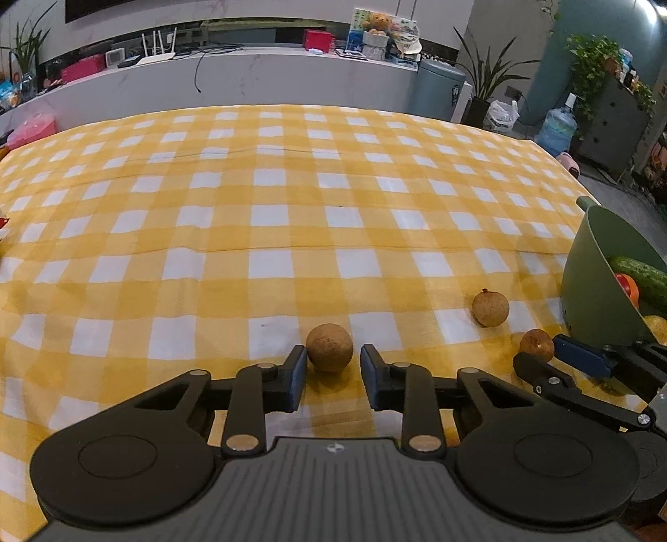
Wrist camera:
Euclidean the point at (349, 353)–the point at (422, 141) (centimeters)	36.3
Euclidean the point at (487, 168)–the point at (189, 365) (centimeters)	44.1
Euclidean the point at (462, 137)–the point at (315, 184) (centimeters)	33.2
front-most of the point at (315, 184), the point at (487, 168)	point at (315, 184)
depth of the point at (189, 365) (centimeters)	15.8
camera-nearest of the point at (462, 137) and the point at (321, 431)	point at (321, 431)
